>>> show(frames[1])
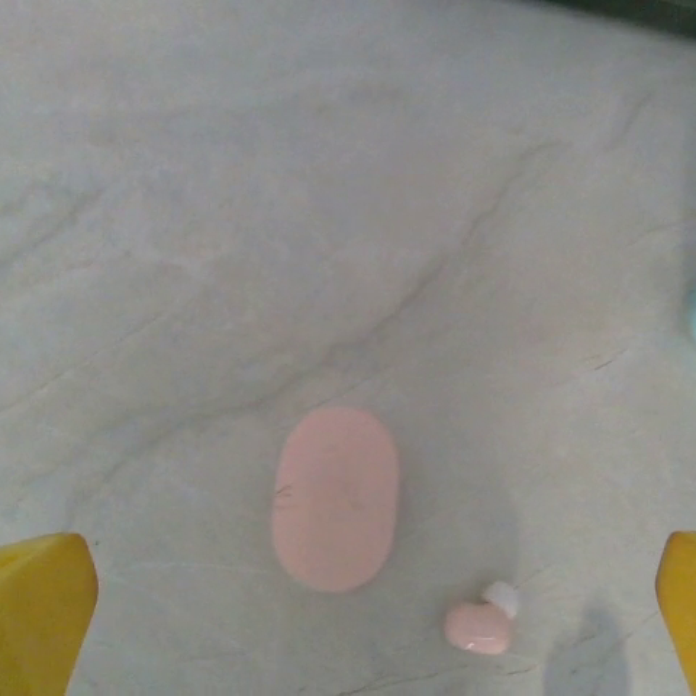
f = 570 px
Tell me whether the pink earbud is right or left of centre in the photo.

right

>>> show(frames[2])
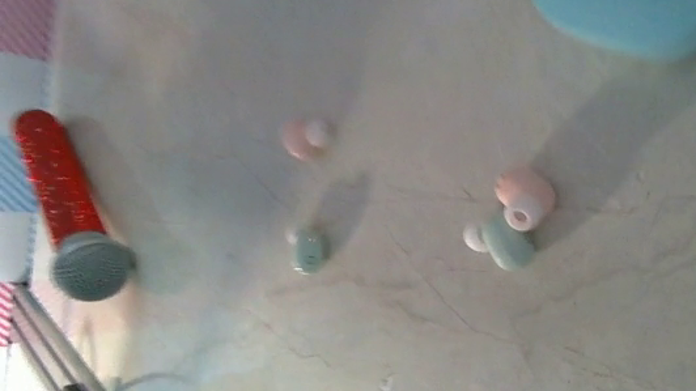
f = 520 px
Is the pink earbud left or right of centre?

right

